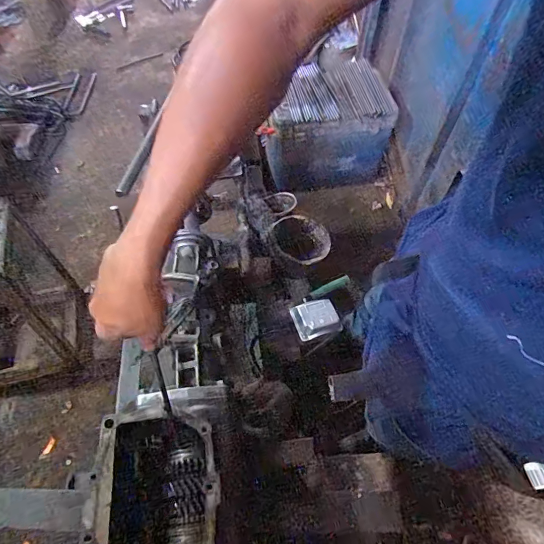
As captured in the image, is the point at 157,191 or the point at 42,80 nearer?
the point at 157,191

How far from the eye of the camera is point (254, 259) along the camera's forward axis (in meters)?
0.78

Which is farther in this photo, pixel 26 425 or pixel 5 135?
pixel 5 135

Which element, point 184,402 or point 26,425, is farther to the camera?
point 26,425

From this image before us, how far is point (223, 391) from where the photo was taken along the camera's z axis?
54.8 centimetres

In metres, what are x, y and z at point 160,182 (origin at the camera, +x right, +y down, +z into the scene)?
(-0.090, -0.073, 0.321)

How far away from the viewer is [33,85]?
7.143ft

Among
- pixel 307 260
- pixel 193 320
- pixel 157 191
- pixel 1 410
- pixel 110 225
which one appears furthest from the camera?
pixel 110 225

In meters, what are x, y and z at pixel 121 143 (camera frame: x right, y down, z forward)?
(-0.766, -0.656, 2.030)

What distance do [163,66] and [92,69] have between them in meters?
0.43

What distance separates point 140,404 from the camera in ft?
1.77

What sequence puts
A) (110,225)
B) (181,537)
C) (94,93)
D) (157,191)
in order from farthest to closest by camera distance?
(94,93) → (110,225) → (181,537) → (157,191)

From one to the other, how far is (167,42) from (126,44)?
24.8 centimetres

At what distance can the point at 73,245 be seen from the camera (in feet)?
5.49

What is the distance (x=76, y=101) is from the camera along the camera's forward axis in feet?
7.06

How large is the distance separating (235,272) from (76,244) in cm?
119.1

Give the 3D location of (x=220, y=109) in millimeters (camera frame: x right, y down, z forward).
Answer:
(-40, -128, 313)

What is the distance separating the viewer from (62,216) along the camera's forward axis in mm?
1737

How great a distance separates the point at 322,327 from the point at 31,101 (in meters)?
2.13

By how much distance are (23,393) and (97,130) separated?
4.436 feet

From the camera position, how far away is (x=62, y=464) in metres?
1.22

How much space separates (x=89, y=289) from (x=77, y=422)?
0.47m

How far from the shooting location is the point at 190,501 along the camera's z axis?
50.9cm
